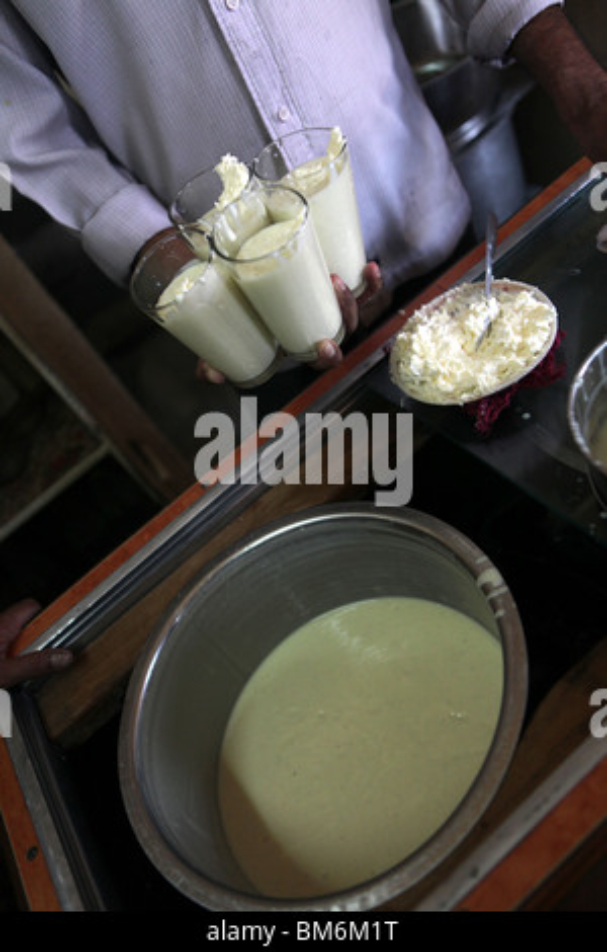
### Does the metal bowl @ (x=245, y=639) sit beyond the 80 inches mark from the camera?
no

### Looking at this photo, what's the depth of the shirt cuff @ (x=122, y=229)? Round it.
45 inches

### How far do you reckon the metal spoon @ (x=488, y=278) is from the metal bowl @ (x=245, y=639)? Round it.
15 inches

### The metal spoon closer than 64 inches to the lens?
yes

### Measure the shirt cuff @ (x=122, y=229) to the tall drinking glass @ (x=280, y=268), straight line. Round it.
12 inches

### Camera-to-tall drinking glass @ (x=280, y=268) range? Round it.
36 inches

